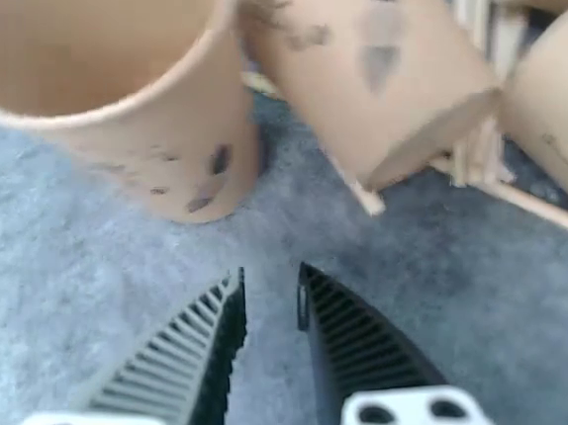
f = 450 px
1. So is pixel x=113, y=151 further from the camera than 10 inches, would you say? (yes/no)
No
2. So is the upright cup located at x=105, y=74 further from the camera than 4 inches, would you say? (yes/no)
Yes
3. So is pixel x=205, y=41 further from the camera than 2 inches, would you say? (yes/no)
Yes
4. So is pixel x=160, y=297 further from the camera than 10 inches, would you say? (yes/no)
No
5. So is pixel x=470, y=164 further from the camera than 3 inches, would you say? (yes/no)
Yes
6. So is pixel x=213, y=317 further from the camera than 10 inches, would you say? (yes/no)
No
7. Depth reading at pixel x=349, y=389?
3.3 inches
